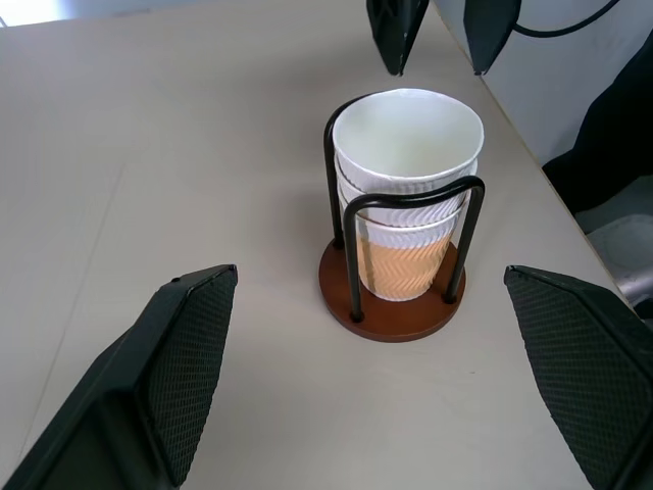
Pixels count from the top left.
(1) quick q: point (413, 326) farther from cam than point (561, 245)? Write 1 for yes and 0 for no.
Solution: 0
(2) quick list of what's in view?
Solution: A stack of paper cups in a holder on a pale tabletop, with black gripper fingers at the edges.
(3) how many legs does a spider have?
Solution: A spider has eight legs.
(4) Tell me the distance between the camera and point (161, 227). Give it in metres. Round it. Number only.
Solution: 0.34
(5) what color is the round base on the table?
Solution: It's reddish brown.
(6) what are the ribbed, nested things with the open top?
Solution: paper cups
(7) Compare the depth of point (353, 126) and the holder at (391, 306). Which is farther?
Solution: holder at (391, 306)
